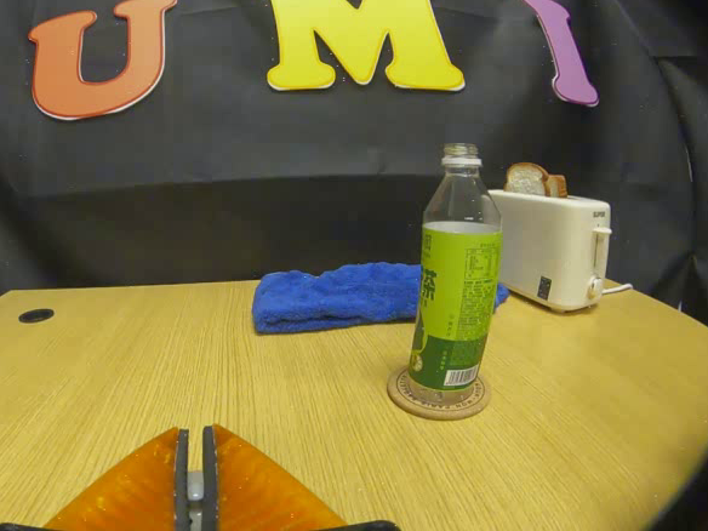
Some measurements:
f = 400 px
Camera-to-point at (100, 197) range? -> 50.3 cm
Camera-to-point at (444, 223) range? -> 24.6 cm
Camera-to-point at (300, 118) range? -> 56.0 cm
